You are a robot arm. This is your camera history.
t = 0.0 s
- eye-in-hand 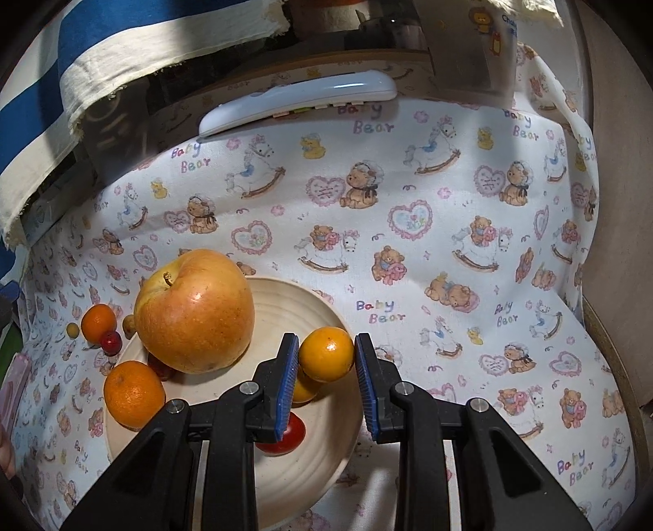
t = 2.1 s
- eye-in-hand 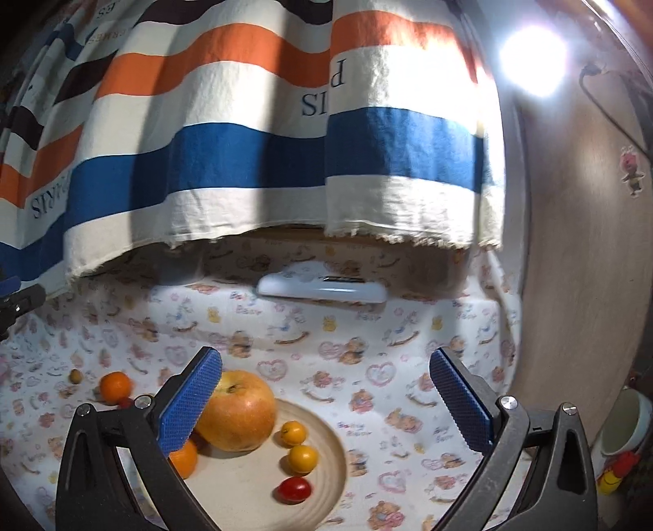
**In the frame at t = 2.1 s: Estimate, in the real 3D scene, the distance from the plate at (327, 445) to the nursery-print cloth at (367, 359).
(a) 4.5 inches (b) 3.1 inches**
a

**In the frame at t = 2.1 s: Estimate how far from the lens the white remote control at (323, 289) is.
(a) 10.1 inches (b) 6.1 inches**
a

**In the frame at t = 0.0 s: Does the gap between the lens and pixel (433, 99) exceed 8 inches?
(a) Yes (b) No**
b

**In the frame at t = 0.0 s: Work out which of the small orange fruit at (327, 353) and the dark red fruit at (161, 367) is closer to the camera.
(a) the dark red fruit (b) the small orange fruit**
b

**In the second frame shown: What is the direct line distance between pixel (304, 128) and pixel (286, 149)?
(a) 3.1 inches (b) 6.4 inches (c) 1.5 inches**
c

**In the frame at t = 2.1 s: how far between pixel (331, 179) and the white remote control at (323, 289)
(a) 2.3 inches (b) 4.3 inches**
b

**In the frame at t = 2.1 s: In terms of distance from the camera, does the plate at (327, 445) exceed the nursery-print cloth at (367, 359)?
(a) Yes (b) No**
b

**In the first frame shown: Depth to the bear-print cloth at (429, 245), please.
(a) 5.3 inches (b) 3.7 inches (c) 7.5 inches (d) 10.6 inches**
c

